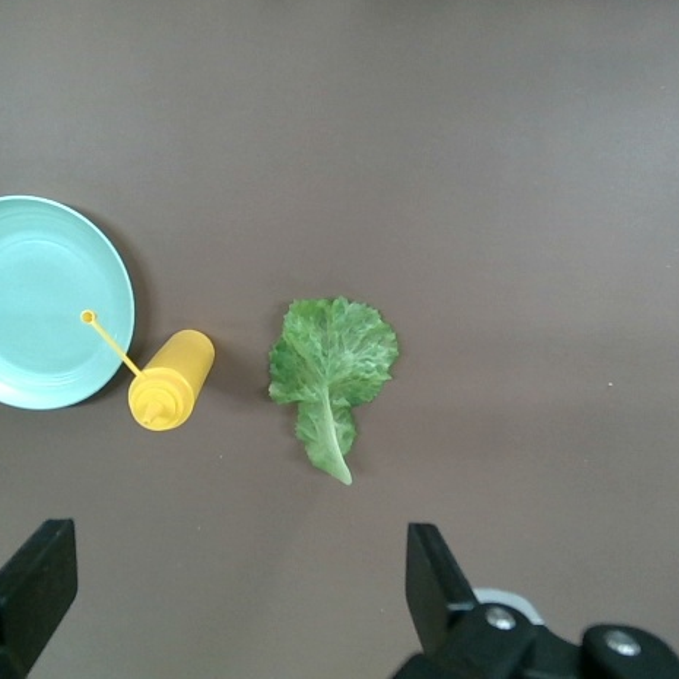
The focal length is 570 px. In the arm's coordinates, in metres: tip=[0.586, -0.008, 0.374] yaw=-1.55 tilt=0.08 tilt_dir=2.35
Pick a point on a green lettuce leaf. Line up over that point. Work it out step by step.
Green lettuce leaf: pixel (333, 357)
Where the gripper would land: (289, 331)
Offset right in the picture ~ 0.040 m
Offset up in the picture ~ -0.025 m
Picture right, in the arm's axes = (cos(yaw), sin(yaw)) = (cos(-1.55), sin(-1.55)) = (0.021, -1.000)
Picture up, in the arm's axes = (-sin(yaw), cos(yaw)) = (1.000, 0.021)
Move = offset right * picture right + offset up * picture up = 0.040 * (0.021, -1.000) + (-0.025) * (1.000, 0.021) = (-0.024, -0.041) m
New position = tip + move = (0.586, -0.008) + (-0.024, -0.041) = (0.562, -0.049) m
Length of the move = sqrt((-0.024)**2 + (-0.041)**2) = 0.048 m
Lined up already (within 0.02 m)? 0.048 >= 0.02, so no
